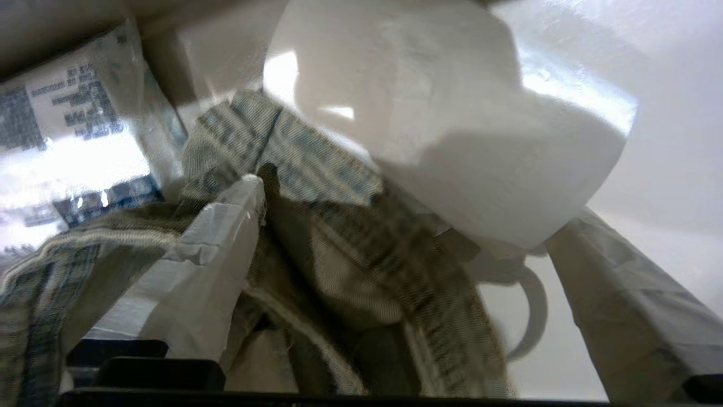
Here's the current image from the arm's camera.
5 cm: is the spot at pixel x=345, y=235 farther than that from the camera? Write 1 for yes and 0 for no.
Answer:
1
